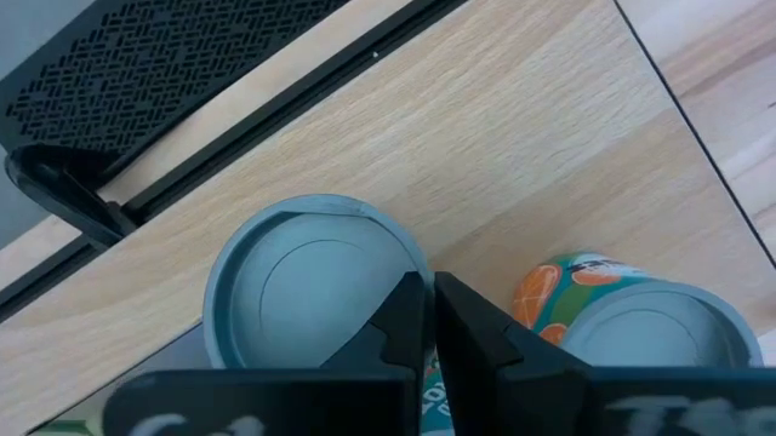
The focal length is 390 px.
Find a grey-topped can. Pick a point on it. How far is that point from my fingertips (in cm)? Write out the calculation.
Where the fingertips would meet: at (428, 290), depth: about 11.0 cm
Grey-topped can: at (394, 247), depth: about 11.4 cm
Ahead = object depth - fingertip depth = 11.4 - 11.0 = 0.4 cm
Right of the fingertips: about -0.9 cm
Down from the fingertips: about -1.2 cm
Distance = sqrt(ahead^2 + right^2 + down^2) = sqrt(0.4^2 + (-0.9)^2 + (-1.2)^2) = 1.6 cm
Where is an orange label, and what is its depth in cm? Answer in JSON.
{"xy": [537, 293], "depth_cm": 16.0}
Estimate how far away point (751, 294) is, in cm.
17.4
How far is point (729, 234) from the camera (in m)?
0.172
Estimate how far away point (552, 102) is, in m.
0.172
